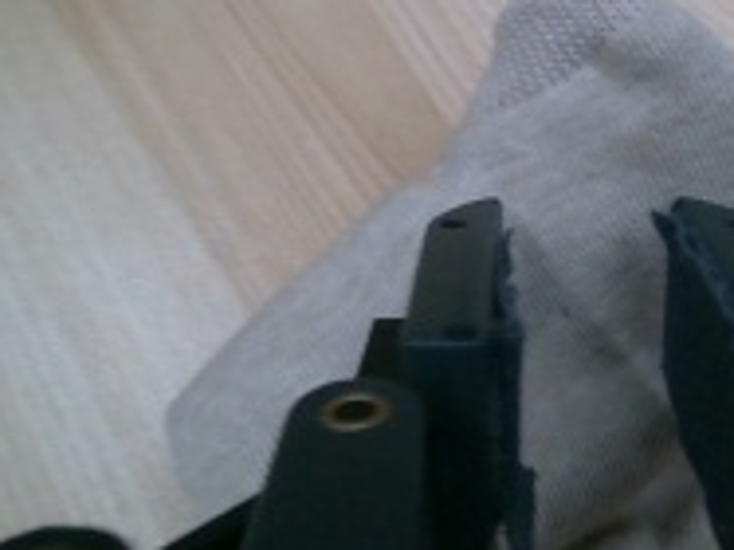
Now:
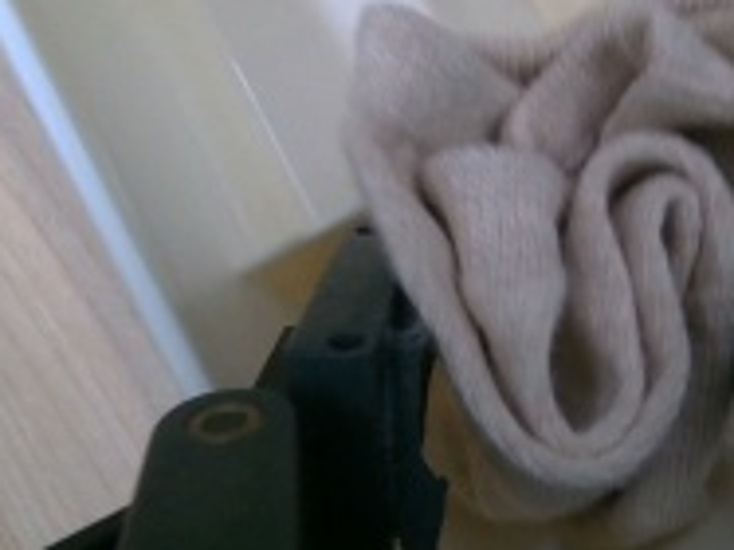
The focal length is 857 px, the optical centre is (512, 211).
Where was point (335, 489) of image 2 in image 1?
on the gripper
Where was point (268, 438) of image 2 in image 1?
on the gripper
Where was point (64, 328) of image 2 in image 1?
out of view
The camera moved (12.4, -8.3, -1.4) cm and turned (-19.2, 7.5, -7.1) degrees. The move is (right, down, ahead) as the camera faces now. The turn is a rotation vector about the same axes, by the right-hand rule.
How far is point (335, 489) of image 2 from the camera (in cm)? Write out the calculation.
Same point in image 1: it moves with the camera, so can't triangulate
Depth by eye ≈ 7.0 cm
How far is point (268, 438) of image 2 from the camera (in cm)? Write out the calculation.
Same point in image 1: it moves with the camera, so can't triangulate
Depth by eye ≈ 6.4 cm
